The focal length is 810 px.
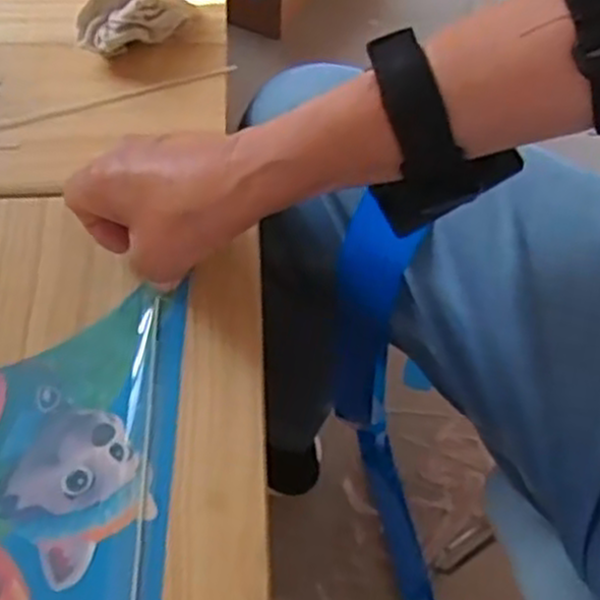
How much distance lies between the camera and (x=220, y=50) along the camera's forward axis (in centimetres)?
53.5

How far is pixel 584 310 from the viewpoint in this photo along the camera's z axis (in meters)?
0.431

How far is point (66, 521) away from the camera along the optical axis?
393mm

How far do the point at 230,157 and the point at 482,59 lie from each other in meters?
0.114

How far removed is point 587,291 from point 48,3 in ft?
1.321

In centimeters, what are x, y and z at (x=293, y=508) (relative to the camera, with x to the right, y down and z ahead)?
(-0.9, 22.7, 89.1)

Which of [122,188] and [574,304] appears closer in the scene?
[122,188]

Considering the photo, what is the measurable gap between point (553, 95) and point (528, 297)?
0.138 meters

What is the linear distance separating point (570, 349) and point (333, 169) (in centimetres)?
16.7

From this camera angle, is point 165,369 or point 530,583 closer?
point 165,369

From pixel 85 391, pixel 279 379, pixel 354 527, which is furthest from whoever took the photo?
pixel 354 527

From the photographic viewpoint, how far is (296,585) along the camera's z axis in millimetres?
864

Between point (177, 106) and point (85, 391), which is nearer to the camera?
point (85, 391)

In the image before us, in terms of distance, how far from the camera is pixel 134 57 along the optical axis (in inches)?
20.73

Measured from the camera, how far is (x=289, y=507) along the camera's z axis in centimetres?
89.1

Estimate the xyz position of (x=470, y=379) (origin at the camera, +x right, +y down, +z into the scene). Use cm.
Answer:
(9.7, 4.6, 47.8)

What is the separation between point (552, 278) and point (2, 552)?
31.2 centimetres

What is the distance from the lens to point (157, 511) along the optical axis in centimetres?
39.7

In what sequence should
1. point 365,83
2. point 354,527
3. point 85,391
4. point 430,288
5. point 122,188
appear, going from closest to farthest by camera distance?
1. point 365,83
2. point 122,188
3. point 85,391
4. point 430,288
5. point 354,527

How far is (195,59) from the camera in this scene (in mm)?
533

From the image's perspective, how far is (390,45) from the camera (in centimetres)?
34.1

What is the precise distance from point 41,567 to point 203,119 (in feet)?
0.918

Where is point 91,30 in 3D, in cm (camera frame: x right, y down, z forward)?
(-13.5, -17.5, 50.7)
